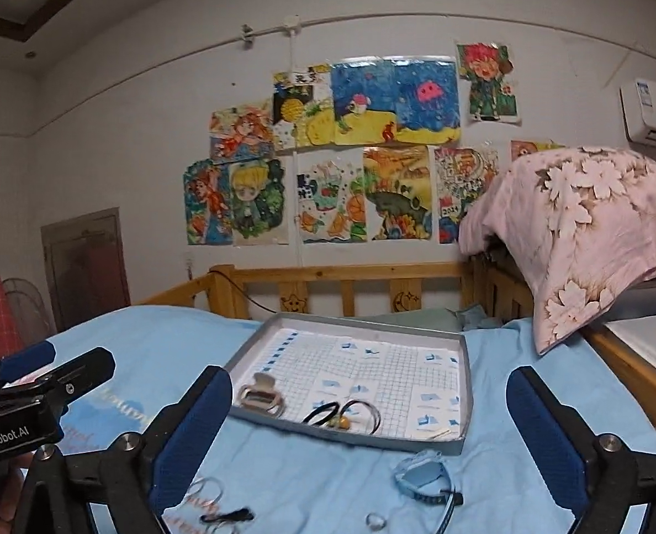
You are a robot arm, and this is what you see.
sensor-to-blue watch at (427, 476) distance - 29.5 centimeters
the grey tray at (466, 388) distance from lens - 43.7 centimeters
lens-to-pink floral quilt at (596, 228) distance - 44.4 centimeters
